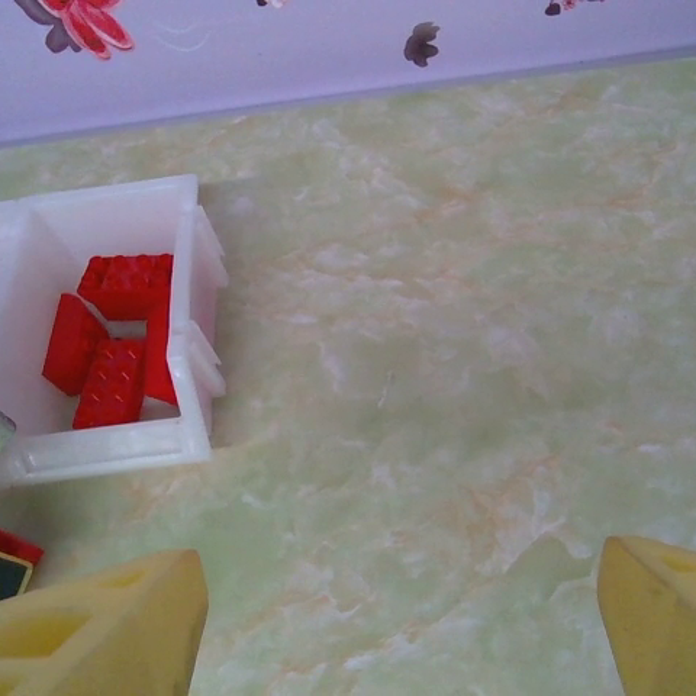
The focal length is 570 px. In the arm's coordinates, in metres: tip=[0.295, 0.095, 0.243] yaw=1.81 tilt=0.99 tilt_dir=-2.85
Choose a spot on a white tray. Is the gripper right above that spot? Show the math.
White tray: pixel (112, 448)
Spot straight below the gripper: (440, 657)
Gap right in the picture ≈ -0.179 m
Gap up in the picture ≈ 0.105 m
Picture right, in the arm's axes = (cos(yaw), sin(yaw)) = (cos(1.81), sin(1.81)) = (-0.237, 0.972)
Picture up, in the arm's axes = (-sin(yaw), cos(yaw)) = (-0.972, -0.237)
Move = gap right × picture right + gap up × picture up = -0.179 × (-0.237, 0.972) + 0.105 × (-0.972, -0.237) = (-0.060, -0.199) m
Goal = tip + move = (0.295, 0.095) + (-0.060, -0.199) = (0.235, -0.104) m
Length of the move = √((-0.060)² + (-0.199)²) = 0.208 m
Lined up (within 0.02 m)? 0.208 ≥ 0.02, so no
